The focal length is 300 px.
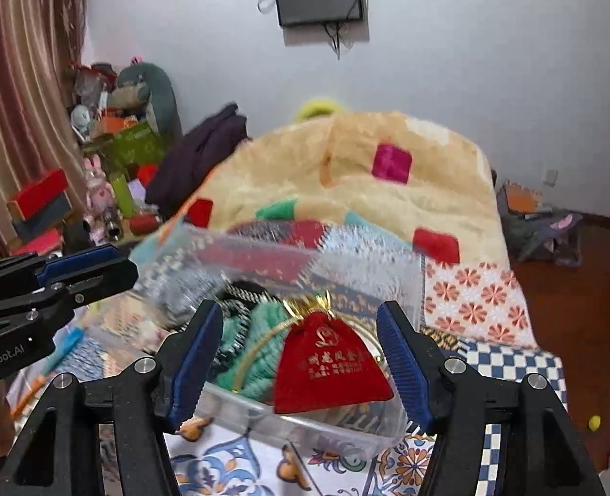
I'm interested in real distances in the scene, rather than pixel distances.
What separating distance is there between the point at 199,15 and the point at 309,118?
0.87m

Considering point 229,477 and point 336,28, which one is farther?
point 336,28

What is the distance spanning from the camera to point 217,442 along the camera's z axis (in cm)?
19.9

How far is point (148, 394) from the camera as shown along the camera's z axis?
0.07 m

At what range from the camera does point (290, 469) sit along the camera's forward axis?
183 millimetres

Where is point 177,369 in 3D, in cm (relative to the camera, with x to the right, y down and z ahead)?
(-3.6, 3.5, 7.5)

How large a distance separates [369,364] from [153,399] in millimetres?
139

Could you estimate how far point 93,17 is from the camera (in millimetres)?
1234

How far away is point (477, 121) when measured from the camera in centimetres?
117.6

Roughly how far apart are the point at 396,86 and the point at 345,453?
1.42 metres

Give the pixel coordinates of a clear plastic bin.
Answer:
(306, 431)

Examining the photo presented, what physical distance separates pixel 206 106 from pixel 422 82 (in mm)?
1186

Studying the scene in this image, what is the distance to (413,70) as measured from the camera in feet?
3.72

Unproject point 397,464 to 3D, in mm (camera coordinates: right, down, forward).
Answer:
(71, 167, 178)

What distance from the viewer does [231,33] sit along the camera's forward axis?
1229 millimetres

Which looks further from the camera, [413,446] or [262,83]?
[262,83]

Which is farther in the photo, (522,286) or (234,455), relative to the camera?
(522,286)

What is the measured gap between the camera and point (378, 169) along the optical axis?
62.7 cm

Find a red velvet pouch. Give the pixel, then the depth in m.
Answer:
[331, 368], 0.165 m
